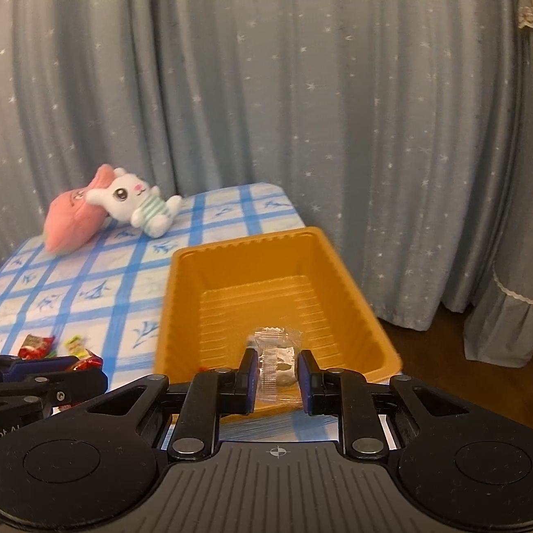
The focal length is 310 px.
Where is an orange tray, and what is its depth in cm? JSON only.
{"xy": [227, 289], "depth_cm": 44.5}
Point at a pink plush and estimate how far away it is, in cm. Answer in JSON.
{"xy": [72, 222], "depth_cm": 53.6}
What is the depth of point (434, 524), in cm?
3.3
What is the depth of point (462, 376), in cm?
109.1
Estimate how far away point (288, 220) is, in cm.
60.5
